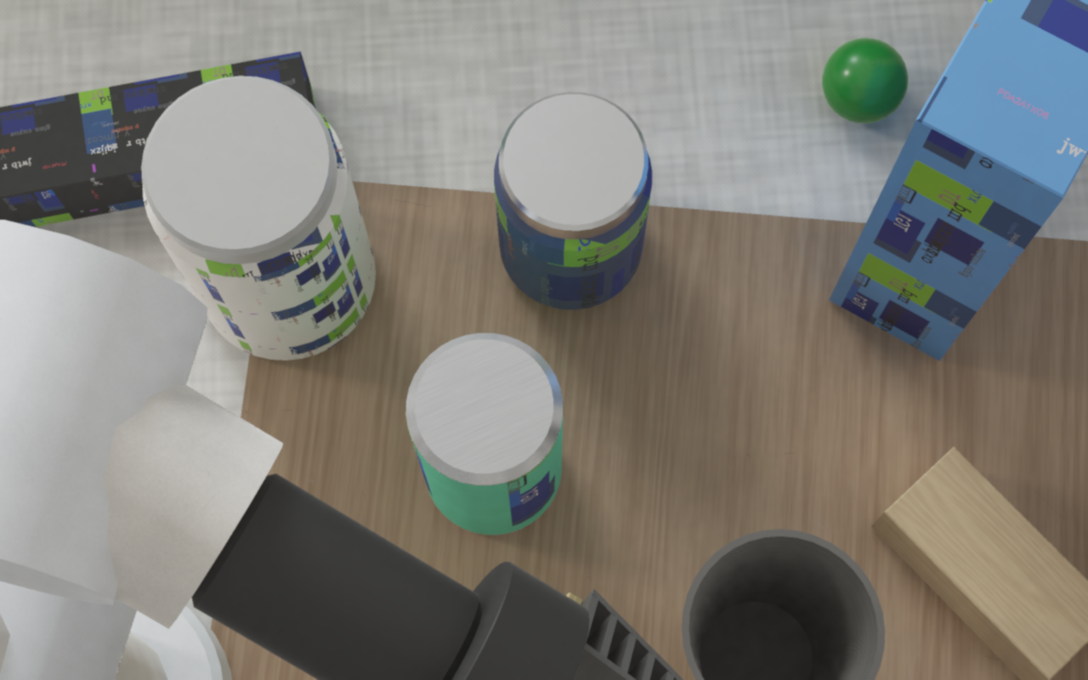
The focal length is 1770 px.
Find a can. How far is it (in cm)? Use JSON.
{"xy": [487, 432], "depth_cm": 73.8}
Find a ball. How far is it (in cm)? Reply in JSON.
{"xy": [864, 80], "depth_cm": 87.2}
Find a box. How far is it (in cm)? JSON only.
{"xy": [975, 173], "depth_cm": 68.1}
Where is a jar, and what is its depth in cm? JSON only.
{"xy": [572, 200], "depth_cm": 77.7}
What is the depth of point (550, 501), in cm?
84.2
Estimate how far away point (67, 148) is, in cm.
86.1
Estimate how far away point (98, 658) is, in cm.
63.7
